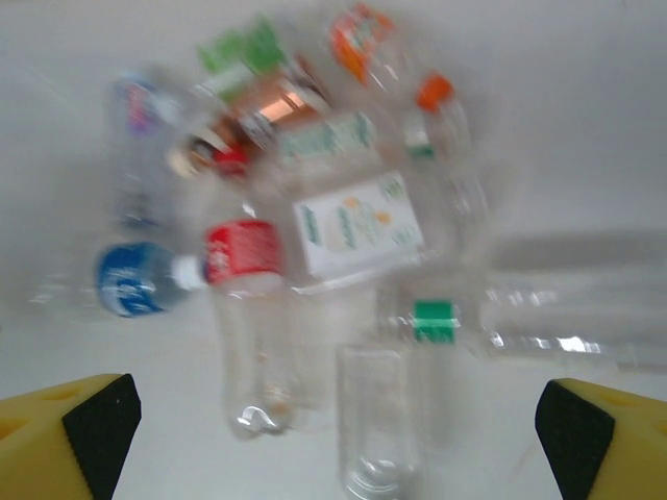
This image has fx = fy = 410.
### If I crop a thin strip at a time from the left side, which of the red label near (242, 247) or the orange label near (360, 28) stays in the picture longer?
The orange label.

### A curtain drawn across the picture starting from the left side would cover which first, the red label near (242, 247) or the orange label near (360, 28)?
The red label.

